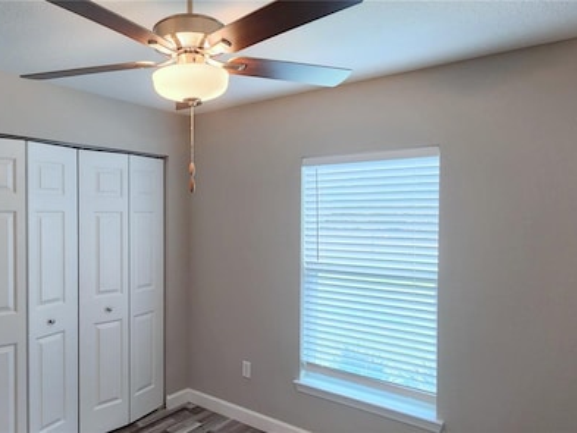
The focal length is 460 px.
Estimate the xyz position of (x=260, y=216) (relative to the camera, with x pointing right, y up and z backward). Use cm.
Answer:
(-20, 0, -319)

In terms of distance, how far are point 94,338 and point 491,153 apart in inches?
104

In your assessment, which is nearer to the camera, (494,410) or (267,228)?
(494,410)

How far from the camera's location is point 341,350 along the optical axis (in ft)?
9.51

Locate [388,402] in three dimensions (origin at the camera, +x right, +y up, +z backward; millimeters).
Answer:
(561, -1070, -2716)

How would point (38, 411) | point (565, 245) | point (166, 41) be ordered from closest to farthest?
point (166, 41) → point (565, 245) → point (38, 411)

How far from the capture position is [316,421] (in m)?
2.97

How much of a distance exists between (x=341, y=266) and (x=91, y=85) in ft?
6.23

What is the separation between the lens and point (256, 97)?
308 cm

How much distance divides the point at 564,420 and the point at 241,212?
213 centimetres

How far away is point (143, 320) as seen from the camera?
10.8 ft

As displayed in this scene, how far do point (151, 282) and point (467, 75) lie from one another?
2451 millimetres

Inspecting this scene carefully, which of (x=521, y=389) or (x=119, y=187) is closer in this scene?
(x=521, y=389)

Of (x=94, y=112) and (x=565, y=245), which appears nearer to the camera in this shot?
(x=565, y=245)

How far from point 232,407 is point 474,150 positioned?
2390 millimetres

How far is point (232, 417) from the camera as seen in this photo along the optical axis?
3.36 metres

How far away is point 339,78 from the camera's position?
1.76m

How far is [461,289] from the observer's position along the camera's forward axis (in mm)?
2497

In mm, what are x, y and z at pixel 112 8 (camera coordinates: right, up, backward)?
(-657, 775, -1649)

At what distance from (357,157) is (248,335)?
1466 mm

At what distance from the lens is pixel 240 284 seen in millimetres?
3301

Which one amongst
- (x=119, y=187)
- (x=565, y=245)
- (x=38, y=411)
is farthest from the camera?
(x=119, y=187)

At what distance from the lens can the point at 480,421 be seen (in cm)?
246
